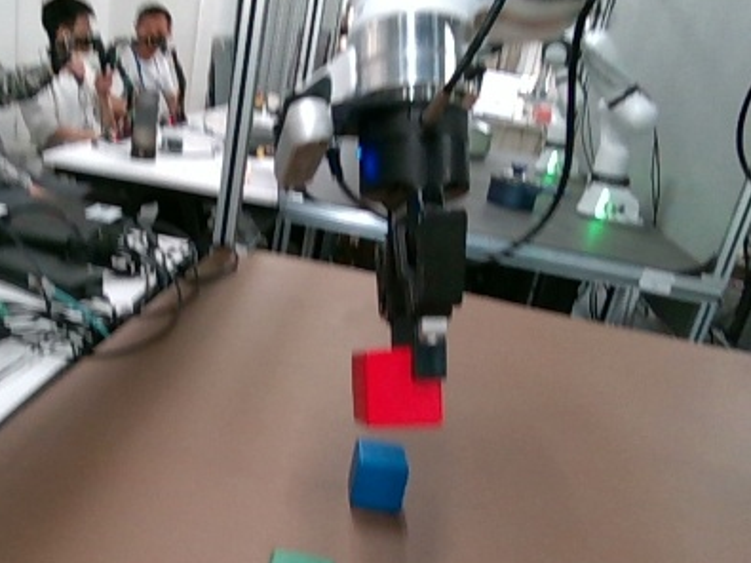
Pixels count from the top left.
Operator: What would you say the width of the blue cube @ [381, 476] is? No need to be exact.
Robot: About 6cm.
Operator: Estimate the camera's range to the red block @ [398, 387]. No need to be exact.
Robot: About 49cm.
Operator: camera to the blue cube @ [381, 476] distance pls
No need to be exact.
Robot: About 70cm.
